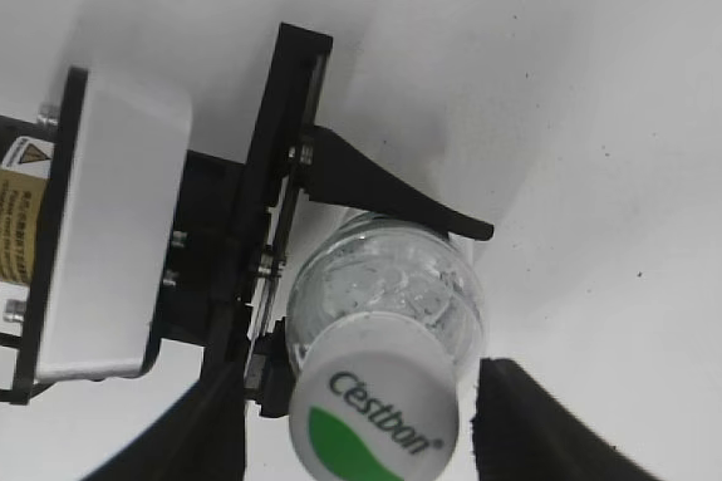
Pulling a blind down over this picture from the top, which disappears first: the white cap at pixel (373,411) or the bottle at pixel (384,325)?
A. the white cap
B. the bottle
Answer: B
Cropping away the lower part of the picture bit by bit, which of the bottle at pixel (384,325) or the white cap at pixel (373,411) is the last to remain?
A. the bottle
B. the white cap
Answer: A
